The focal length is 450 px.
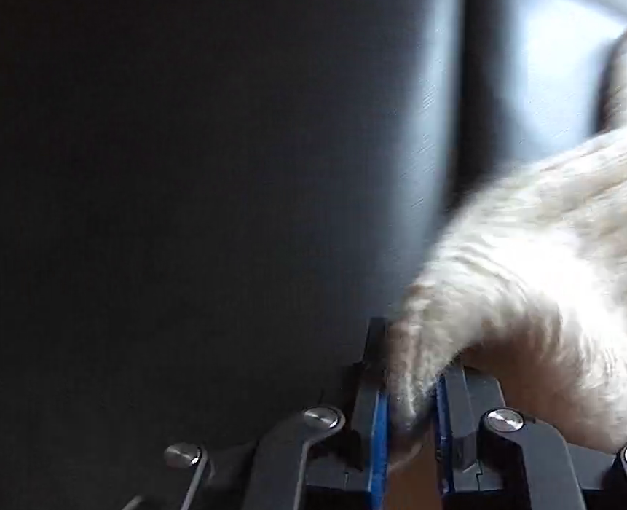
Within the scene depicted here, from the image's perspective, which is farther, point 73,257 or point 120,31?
point 120,31

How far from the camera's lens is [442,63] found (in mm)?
269

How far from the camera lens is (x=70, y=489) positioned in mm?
149

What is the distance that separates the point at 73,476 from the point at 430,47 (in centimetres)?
31.7

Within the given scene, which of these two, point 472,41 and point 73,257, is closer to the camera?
point 73,257

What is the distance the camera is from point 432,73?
26.3 centimetres

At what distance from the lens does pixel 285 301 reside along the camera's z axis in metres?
0.192

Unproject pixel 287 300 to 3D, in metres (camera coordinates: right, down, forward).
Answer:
(-0.011, 0.019, 0.193)

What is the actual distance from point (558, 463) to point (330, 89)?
0.229 m

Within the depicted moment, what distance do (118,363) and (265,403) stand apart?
0.209 feet

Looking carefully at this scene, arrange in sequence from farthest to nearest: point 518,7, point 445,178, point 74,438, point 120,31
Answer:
point 518,7
point 120,31
point 445,178
point 74,438

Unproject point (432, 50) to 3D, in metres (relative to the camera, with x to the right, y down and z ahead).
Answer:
(0.077, -0.137, 0.273)

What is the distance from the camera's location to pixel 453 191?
0.740 feet

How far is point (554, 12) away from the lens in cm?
30.8

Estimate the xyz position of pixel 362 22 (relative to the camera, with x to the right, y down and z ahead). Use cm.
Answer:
(2.8, -15.7, 27.7)

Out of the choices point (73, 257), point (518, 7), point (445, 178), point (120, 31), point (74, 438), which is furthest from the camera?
point (518, 7)

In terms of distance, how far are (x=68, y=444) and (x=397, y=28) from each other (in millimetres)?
308

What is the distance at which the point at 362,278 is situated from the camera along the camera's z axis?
7.84 inches

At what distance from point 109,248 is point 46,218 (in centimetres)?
4.4

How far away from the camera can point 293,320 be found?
0.188 m

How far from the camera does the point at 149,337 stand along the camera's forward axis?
179mm

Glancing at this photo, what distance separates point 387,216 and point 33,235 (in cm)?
18.2
